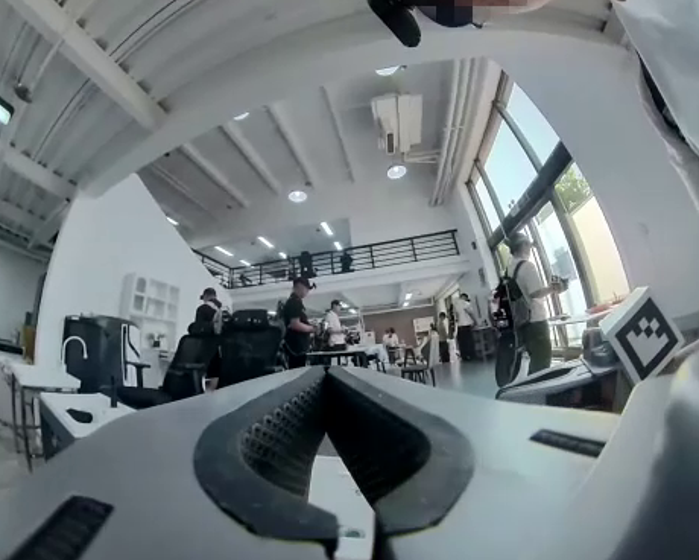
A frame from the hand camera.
point (477, 334) depth from viewpoint: 564 cm
point (453, 130) vs point (116, 330) farther: Point (453, 130)
depth reading for point (148, 267): 310 cm
